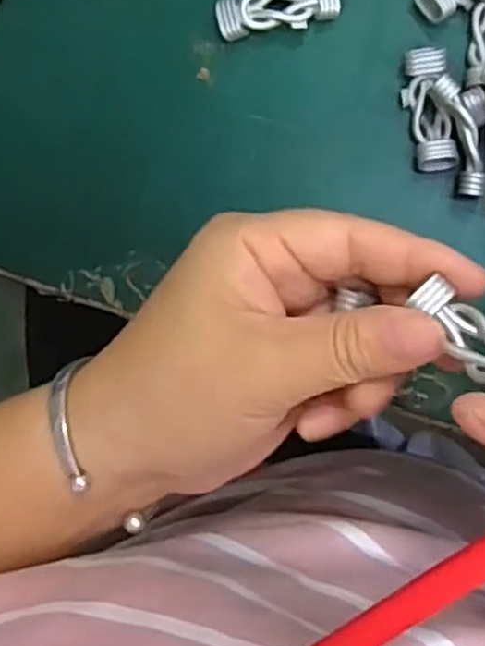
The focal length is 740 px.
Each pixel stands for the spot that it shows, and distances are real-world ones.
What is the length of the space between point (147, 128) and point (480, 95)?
12.7 centimetres

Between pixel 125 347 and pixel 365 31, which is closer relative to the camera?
pixel 125 347

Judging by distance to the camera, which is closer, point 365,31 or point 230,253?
point 230,253

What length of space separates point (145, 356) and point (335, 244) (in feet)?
0.210

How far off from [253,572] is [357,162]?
0.151 metres

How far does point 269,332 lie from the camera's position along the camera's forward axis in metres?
0.204

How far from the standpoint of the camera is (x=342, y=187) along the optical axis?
0.281m

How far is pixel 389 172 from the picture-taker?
0.275m

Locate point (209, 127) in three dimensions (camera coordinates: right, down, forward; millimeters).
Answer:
(-12, -76, 284)

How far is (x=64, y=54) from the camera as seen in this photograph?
0.289 meters

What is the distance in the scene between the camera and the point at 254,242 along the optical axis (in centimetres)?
21.7

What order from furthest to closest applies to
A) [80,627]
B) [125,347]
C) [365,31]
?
[365,31] → [125,347] → [80,627]

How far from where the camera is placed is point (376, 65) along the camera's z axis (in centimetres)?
27.2

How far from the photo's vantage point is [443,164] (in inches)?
10.41

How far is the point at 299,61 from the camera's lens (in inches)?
10.94

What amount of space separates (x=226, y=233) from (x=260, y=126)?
0.261ft

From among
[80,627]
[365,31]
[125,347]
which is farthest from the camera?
[365,31]

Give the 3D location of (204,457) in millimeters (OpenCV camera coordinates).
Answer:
(-10, 38, 221)

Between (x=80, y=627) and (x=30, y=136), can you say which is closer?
(x=80, y=627)

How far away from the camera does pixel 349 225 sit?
214 mm

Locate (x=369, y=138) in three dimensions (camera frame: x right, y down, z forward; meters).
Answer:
(0.049, -0.071, 0.275)

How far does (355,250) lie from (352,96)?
0.090m

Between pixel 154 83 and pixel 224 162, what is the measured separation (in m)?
0.041
